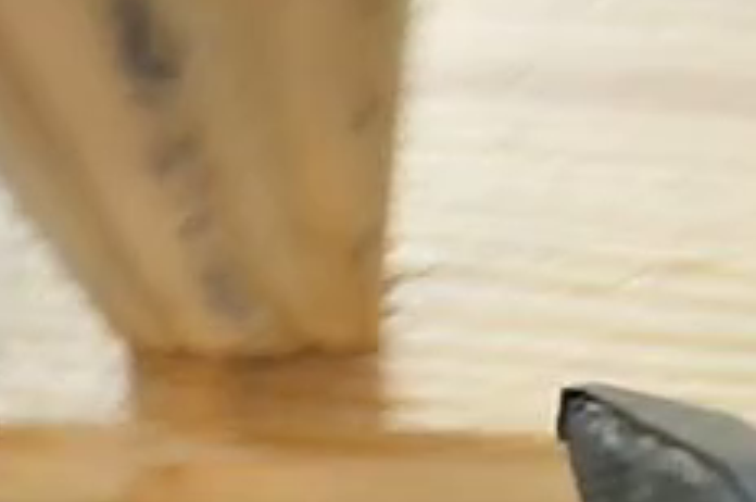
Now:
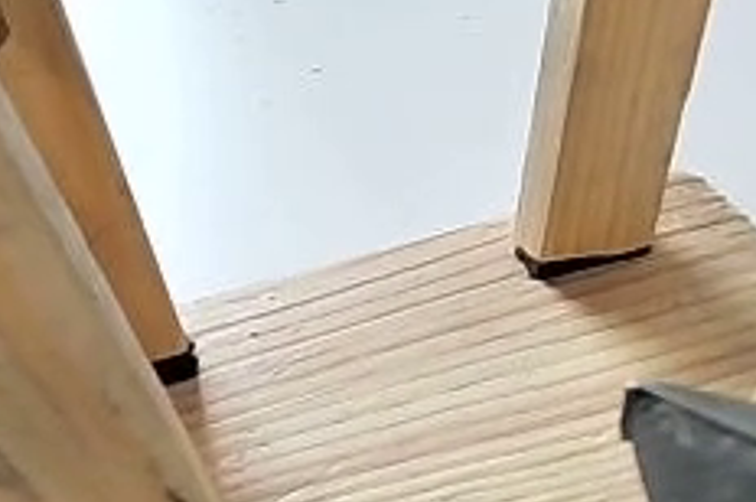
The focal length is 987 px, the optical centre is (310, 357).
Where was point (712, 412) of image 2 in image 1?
on the gripper
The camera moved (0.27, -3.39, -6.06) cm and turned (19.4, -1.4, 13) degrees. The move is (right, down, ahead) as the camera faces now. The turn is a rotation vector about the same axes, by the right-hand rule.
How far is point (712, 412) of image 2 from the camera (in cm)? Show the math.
Match in image 1: it moves with the camera, so can't triangulate
Estimated depth ≈ 8.6 cm
